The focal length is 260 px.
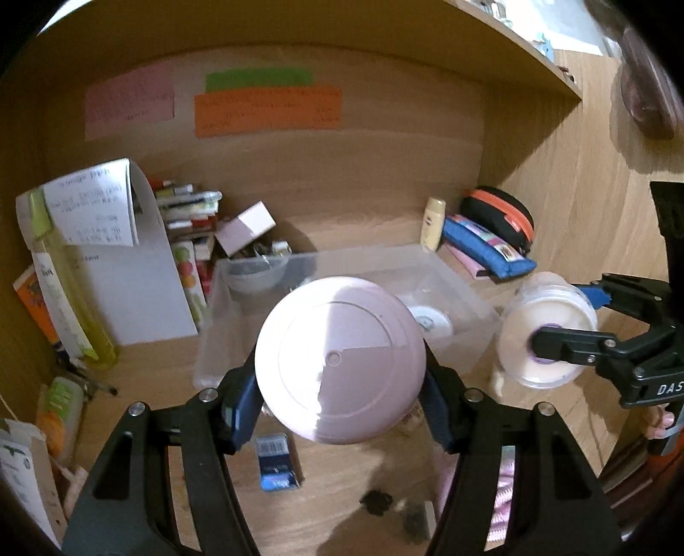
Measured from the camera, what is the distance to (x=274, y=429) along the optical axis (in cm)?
19.1

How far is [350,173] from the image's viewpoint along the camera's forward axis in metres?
0.390

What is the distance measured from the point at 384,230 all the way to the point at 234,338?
0.325 metres

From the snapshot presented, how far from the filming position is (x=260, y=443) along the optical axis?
17.3 centimetres

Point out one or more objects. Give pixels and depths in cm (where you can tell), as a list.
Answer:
- round pink lid [339,361]: 8.2 cm
- small blue box [276,466]: 15.6 cm
- clear plastic bin [453,278]
- clear folder [141,273]

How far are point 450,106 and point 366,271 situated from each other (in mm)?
352

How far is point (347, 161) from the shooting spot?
37.7 centimetres

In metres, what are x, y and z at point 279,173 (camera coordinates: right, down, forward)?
(-0.089, -0.147, 0.348)

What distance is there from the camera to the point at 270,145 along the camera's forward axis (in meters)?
0.322

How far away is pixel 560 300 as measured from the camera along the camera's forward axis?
0.342ft

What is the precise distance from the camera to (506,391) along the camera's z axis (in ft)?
0.720

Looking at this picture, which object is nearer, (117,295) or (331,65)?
(117,295)

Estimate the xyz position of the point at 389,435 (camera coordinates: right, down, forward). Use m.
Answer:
(0.040, 0.134, 0.191)

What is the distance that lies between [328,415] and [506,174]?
52.6 centimetres

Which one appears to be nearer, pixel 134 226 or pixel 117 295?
pixel 134 226

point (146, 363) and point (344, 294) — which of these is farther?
point (146, 363)

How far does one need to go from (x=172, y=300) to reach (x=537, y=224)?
22.42 inches

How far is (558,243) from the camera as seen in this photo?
336mm
